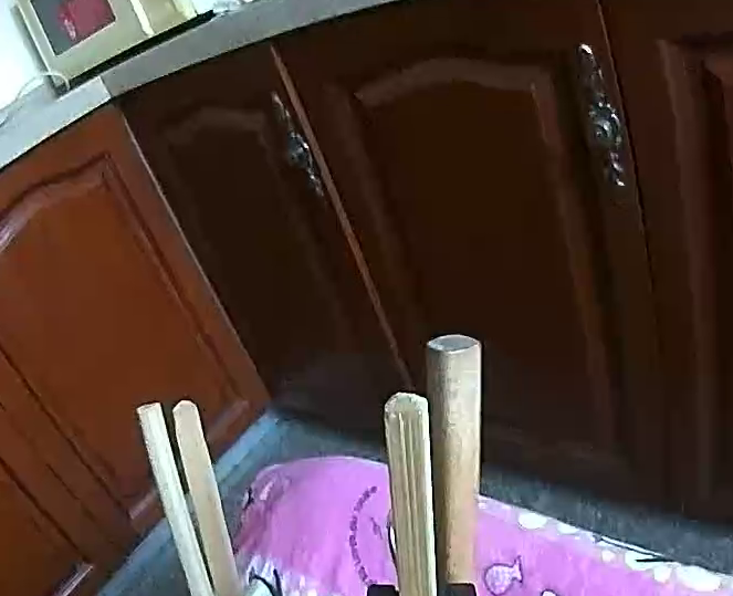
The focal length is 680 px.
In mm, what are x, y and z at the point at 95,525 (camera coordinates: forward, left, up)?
(1050, 467, -368)

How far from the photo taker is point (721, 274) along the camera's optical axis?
604 millimetres

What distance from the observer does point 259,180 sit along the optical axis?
37.12 inches

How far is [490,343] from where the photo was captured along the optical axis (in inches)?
34.19

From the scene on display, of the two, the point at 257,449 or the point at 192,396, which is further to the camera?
the point at 257,449

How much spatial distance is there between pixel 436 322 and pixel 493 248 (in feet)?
0.57

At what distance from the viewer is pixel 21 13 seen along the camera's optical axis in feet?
4.29

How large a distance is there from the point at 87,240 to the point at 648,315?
81.3 cm

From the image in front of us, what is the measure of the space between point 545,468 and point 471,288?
31.3 cm

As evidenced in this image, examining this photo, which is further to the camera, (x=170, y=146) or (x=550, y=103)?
(x=170, y=146)

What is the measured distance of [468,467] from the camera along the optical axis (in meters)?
0.12

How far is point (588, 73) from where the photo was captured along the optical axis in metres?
0.57

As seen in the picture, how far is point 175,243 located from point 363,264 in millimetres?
390

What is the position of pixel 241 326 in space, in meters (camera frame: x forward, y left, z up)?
(1.221, 0.225, -0.048)

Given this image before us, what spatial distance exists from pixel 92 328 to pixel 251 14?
0.56m

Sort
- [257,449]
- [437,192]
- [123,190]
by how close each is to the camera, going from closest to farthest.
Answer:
[437,192] → [123,190] → [257,449]

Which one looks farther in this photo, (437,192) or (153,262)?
(153,262)

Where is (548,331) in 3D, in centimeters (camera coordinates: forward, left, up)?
(79.2, -21.6, -3.6)

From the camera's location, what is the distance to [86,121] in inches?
39.17

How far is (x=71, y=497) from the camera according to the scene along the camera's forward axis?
1016mm

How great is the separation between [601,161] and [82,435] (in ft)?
2.85

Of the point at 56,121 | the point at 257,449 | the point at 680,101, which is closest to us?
the point at 680,101

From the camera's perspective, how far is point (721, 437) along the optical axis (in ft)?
2.32
